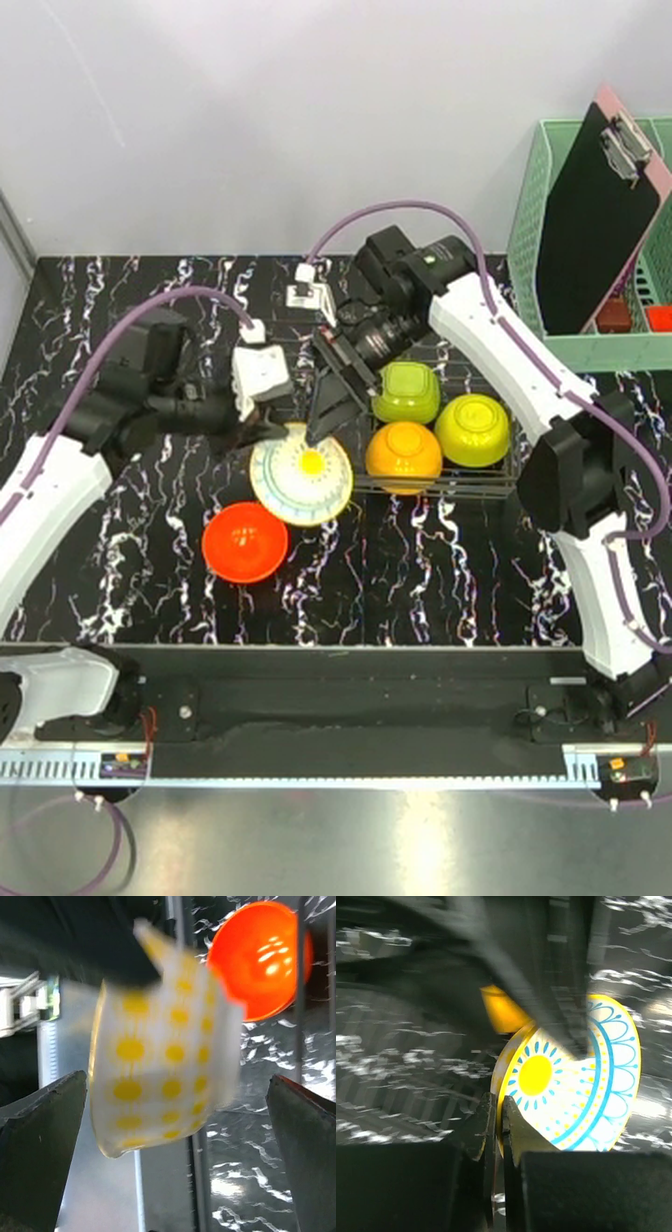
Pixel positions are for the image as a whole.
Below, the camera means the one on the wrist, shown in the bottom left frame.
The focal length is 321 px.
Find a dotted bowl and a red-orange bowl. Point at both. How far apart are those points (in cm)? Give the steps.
Dotted bowl: pixel (159, 1052), depth ≈ 11.6 cm
Red-orange bowl: pixel (260, 959), depth ≈ 33.3 cm
Gap across the image ≈ 12.9 cm
Depth gap = 33.3 - 11.6 = 21.7 cm
Straight-line distance = √(gap across the image² + depth gap²) = √(12.9² + 21.7²) = 25.2 cm
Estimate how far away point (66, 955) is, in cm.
9.9
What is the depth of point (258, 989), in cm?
33.0
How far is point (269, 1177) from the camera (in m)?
0.35
